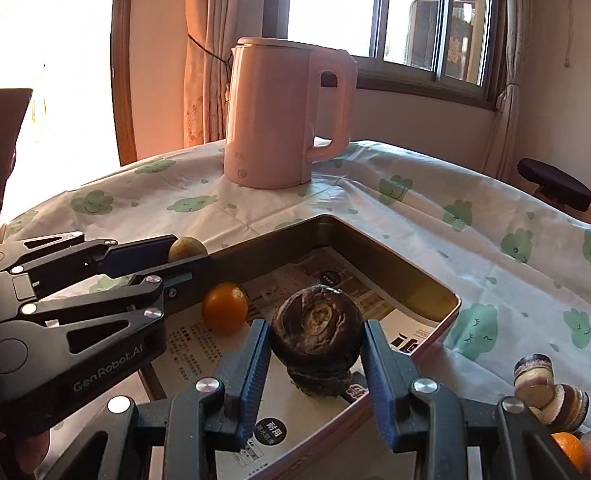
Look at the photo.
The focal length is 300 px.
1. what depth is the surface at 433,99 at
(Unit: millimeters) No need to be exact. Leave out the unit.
1460
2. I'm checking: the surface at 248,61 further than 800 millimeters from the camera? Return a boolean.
false
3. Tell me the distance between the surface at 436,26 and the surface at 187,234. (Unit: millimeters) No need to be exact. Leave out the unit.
1873
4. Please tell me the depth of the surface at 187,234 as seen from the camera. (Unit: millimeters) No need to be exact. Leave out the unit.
321
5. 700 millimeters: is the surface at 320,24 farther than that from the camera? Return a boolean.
true
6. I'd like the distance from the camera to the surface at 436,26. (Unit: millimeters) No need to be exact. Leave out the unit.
1316
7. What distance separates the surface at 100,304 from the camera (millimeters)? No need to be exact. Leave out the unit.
101
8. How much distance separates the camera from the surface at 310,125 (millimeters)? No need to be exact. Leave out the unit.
408
